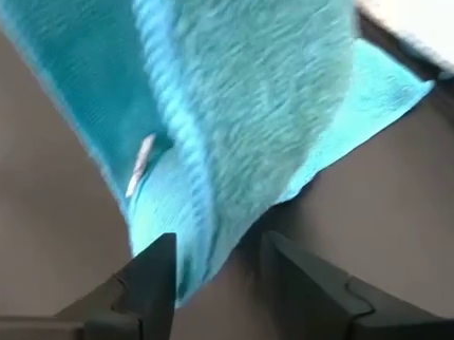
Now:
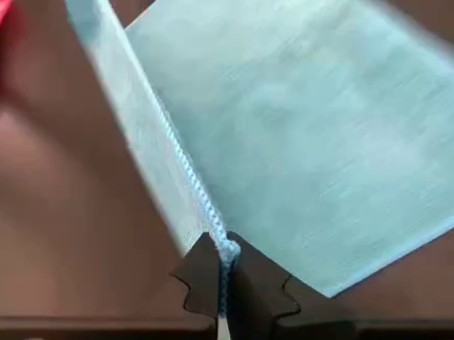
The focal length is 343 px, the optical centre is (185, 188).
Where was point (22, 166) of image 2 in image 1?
out of view
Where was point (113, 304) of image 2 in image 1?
out of view
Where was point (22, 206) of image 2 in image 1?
out of view
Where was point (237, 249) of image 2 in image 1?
on the gripper
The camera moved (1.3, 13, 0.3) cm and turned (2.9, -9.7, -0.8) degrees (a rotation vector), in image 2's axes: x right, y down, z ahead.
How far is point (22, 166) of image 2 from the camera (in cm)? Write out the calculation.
In image 1: out of view, so can't triangulate
Depth: about 31.8 cm
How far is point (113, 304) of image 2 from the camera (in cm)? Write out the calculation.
In image 1: out of view, so can't triangulate
Depth: about 22.4 cm
